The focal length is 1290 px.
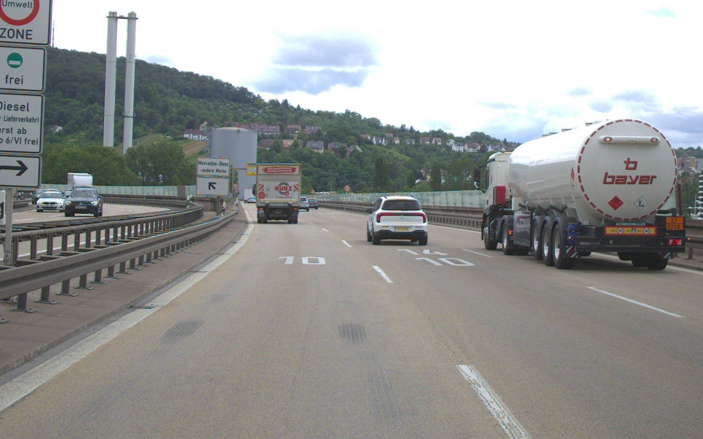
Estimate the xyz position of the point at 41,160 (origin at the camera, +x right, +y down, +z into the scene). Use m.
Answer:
(-3.83, -0.72, 15.98)

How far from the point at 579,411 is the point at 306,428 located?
2.17m

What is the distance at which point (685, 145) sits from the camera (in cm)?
2755

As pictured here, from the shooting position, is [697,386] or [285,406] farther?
[697,386]

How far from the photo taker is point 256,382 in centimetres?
1099

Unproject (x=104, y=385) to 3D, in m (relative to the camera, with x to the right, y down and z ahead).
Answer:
(-2.04, 1.36, 10.66)

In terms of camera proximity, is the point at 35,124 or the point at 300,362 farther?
the point at 35,124

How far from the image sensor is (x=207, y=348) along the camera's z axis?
1341 cm

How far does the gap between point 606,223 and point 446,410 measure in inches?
764

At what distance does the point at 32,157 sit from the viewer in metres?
16.0

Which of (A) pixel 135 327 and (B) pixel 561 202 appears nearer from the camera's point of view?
(A) pixel 135 327

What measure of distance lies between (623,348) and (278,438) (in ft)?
21.0

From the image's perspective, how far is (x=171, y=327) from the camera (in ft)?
51.0

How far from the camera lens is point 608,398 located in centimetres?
1041

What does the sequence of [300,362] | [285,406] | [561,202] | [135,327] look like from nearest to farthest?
[285,406] < [300,362] < [135,327] < [561,202]

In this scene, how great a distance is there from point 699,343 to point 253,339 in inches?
198

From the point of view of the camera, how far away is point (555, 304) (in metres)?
19.9

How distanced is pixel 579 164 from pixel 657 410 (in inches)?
777

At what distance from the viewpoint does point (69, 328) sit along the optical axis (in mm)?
14350

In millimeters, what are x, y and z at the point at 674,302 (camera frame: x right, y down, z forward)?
(5200, 1320, 20734)

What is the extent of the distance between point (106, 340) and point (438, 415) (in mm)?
5664

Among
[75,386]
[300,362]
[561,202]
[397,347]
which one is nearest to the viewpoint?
[75,386]

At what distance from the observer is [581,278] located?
26385mm
